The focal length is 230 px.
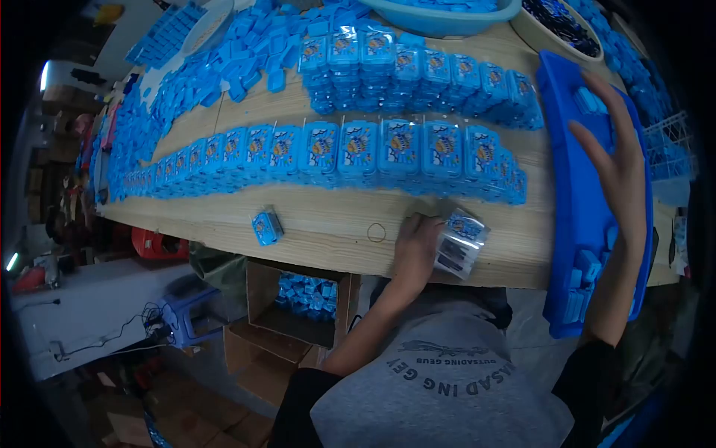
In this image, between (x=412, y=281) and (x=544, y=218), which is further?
(x=544, y=218)

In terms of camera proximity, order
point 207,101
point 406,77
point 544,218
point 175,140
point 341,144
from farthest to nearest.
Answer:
point 175,140 > point 207,101 > point 544,218 > point 406,77 > point 341,144

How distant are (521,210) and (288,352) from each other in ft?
3.280

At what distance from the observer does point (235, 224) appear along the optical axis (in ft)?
1.573

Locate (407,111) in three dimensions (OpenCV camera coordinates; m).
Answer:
(0.089, -0.215, 0.362)

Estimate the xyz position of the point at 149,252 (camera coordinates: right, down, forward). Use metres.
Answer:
(-1.412, 0.132, 1.077)

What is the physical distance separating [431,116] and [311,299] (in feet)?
3.135

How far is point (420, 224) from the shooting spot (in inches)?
12.31

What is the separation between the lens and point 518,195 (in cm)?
30.1

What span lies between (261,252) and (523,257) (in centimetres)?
53.6

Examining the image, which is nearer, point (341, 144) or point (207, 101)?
point (341, 144)

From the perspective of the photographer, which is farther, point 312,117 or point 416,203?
point 312,117

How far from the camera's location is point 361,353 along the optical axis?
0.306 meters

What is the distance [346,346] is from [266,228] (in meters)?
0.250

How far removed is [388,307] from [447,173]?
0.632 ft

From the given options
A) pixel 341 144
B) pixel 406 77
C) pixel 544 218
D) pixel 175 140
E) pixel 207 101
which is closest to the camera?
pixel 341 144

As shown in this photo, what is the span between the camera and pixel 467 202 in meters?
0.364

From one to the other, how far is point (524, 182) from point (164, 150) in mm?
1024

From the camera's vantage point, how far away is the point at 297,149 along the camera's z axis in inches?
9.29

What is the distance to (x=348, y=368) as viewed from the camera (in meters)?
0.306

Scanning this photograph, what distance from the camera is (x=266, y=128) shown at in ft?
0.803

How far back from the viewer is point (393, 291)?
307 mm

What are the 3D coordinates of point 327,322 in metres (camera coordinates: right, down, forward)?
(-0.149, 0.448, 1.079)
